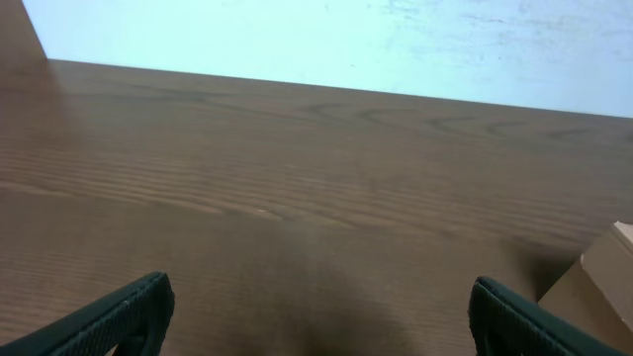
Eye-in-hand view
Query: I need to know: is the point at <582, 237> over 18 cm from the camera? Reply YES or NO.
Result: YES
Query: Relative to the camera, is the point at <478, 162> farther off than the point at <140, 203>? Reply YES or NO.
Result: YES
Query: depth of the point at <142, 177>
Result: Approximately 37 cm
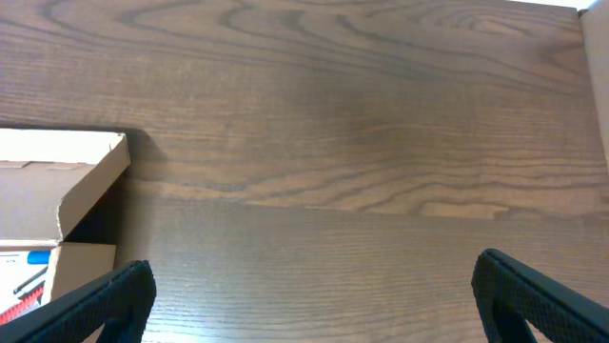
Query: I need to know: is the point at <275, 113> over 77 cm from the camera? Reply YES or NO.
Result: NO
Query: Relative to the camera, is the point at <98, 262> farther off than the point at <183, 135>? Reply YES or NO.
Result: NO
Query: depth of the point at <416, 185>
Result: Approximately 40 cm
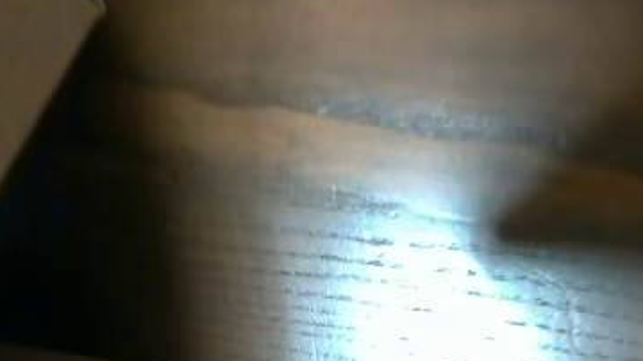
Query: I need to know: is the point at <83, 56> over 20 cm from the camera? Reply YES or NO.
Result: NO
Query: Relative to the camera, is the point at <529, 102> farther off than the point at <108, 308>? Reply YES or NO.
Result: NO
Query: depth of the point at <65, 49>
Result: Approximately 13 cm
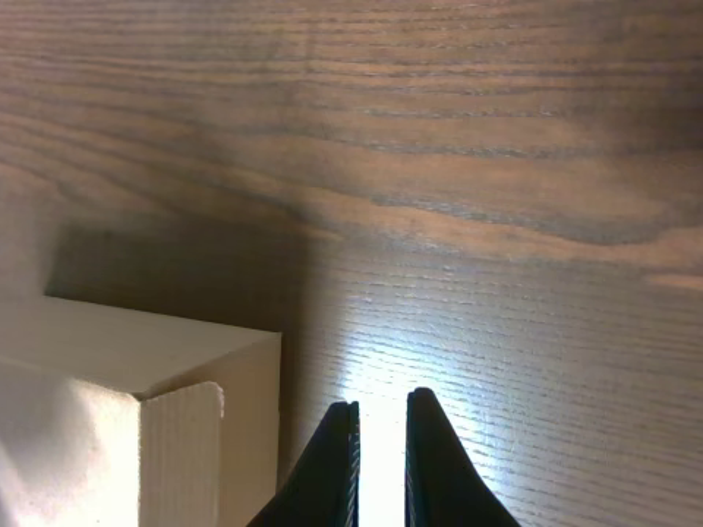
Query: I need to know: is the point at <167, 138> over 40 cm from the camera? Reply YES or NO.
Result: NO
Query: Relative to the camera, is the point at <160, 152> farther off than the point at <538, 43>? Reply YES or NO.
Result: YES
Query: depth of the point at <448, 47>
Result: Approximately 22 cm
